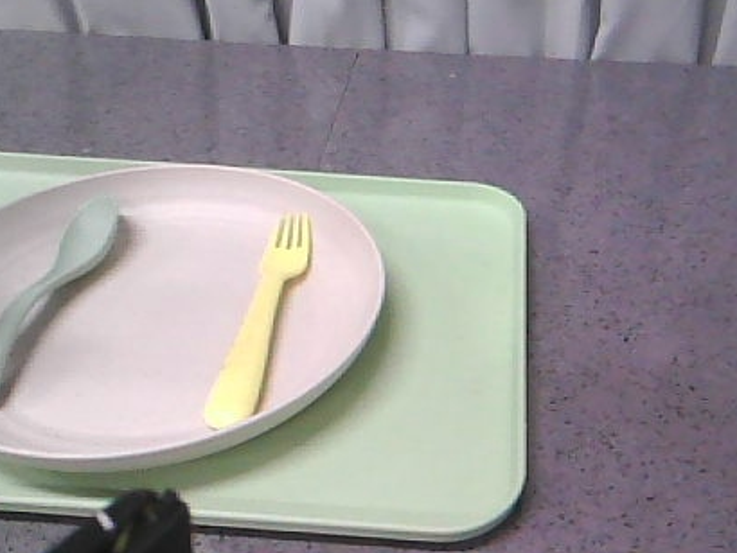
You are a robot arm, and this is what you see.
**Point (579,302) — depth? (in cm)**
About 46.6 cm

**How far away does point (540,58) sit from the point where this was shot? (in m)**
About 0.728 m

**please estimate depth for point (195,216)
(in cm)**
About 53.4 cm

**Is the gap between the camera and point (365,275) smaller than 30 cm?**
No

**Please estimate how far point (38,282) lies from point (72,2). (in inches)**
About 15.2 in

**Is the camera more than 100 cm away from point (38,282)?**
No

